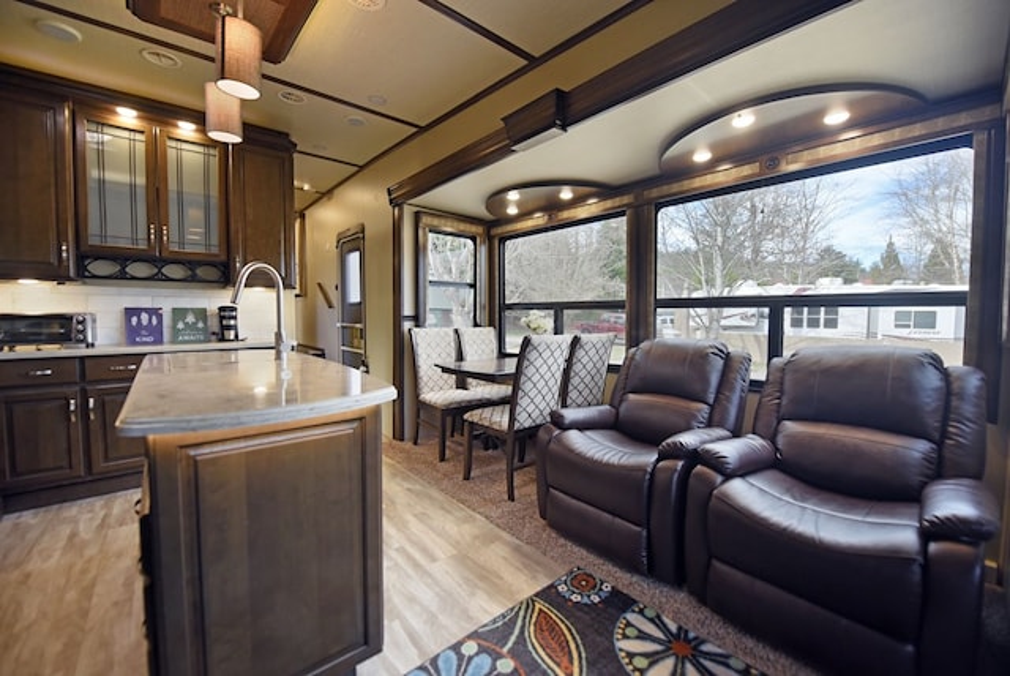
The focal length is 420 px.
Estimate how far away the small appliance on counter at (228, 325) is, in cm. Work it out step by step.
Endpoints: (227, 304), (228, 341)
Real size ≈ 30.8 cm
Apparent size = √((228 − 227)² + (341 − 304)²) = 37 px
Distance from the camera = focal length × real size / apparent size = 420 × 30.8 / 37 = 349.6 cm
